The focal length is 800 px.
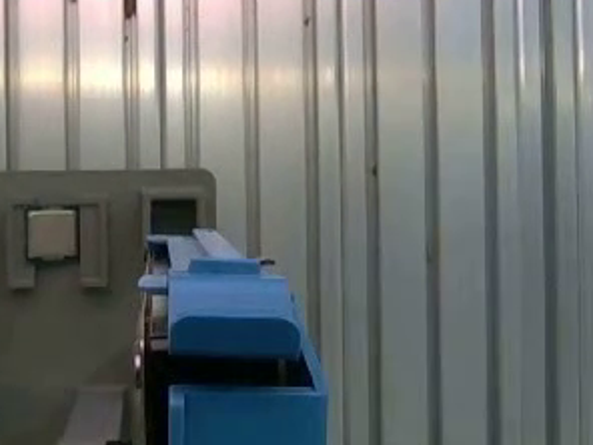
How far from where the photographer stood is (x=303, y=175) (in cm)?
54.0

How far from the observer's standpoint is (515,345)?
0.569 metres

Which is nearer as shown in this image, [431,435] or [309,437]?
[309,437]

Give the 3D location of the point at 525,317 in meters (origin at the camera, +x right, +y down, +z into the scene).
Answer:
(0.150, 0.063, 0.570)

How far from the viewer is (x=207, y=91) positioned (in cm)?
52.6

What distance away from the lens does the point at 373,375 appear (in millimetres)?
555

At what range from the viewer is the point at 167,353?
0.112m

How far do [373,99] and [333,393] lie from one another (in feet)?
0.652

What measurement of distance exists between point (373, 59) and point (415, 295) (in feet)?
0.528

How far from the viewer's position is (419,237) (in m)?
0.555

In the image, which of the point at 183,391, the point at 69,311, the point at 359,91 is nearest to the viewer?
the point at 183,391

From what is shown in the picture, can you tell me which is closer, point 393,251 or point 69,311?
point 69,311

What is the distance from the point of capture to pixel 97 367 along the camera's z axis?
1.689 ft

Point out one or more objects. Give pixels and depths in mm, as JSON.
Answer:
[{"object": "grey slotted stand", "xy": [21, 343], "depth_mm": 505}, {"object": "slatted tabletop", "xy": [521, 183], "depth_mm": 566}]

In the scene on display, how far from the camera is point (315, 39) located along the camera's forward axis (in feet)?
1.768

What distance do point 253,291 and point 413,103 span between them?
44.9 centimetres

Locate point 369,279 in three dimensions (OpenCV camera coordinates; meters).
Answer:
(0.047, 0.037, 0.552)

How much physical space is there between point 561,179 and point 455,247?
0.085 m
